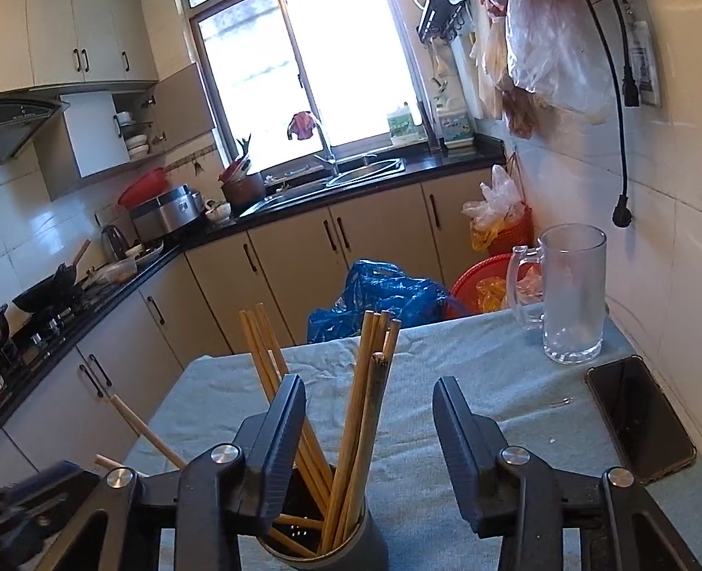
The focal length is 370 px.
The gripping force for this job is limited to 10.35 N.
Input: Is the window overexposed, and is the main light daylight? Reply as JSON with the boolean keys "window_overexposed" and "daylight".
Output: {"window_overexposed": true, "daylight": true}
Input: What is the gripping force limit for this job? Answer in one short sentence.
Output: The gripping force limit is 10.35 N.
Input: Could you estimate how far the point at x=232, y=554 is from the camera (centimetres)?
Output: 5.1 centimeters
Input: Is the dark phone located at x=641, y=418 more remote from the camera than the red basin located at x=484, y=281? Reply YES or NO.
Output: NO
Input: Less than 100 centimeters from the camera: is that where the point at x=137, y=451 is? Reply YES or NO.
Output: YES
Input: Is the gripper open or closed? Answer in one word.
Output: Open
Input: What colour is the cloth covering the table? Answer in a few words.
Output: Light blue
Input: Work out how far the spot located at x=561, y=403 is from the camera's viewpoint. Answer in centimetres.
Output: 32.8 centimeters
